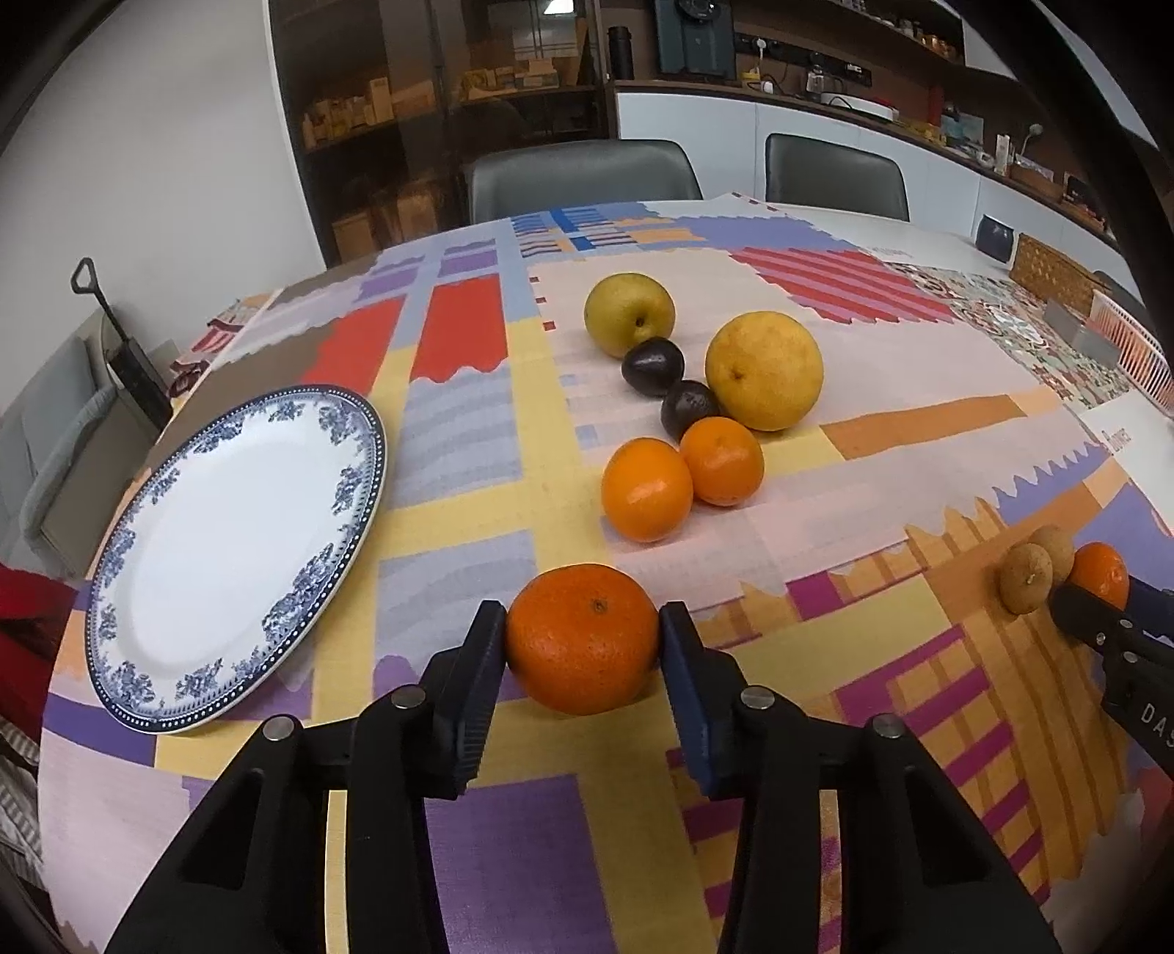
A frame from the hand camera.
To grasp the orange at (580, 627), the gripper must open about 36 mm.
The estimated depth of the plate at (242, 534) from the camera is 167 mm.
